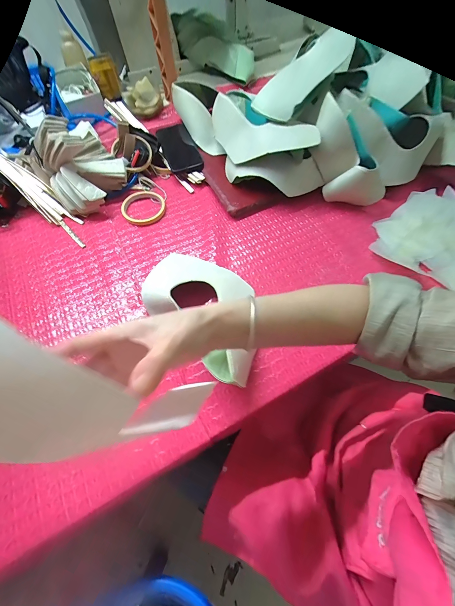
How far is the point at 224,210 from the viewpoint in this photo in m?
0.540

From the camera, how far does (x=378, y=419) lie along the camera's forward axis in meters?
0.440

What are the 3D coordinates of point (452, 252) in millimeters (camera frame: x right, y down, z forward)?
(413, -94, 471)

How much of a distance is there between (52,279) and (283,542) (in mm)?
561

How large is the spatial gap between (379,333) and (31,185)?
68.7cm

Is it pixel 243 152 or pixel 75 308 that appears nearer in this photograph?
pixel 75 308

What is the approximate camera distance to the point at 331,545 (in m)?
0.347

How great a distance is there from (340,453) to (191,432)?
26.2cm

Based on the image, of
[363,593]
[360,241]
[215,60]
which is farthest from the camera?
[215,60]

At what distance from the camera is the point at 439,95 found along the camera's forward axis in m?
0.520

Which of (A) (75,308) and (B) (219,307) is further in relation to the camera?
(A) (75,308)

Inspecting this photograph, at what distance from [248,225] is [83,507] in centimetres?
50.9

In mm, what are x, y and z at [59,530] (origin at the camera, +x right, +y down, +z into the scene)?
(-195, 263, 296)

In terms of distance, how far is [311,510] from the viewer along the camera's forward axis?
0.378 m

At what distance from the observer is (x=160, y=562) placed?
0.801m

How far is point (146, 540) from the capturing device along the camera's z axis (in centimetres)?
82.7

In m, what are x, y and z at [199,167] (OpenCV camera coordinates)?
(-0.062, -0.303, 0.575)

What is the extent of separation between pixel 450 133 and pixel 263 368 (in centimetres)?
60.2

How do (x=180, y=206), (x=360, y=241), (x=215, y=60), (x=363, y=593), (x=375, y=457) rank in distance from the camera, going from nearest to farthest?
(x=363, y=593) → (x=375, y=457) → (x=360, y=241) → (x=180, y=206) → (x=215, y=60)

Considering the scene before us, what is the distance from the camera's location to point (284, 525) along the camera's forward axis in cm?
37.2

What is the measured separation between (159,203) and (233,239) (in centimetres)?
19.1

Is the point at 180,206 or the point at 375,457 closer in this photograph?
the point at 375,457

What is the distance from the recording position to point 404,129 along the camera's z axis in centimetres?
47.7
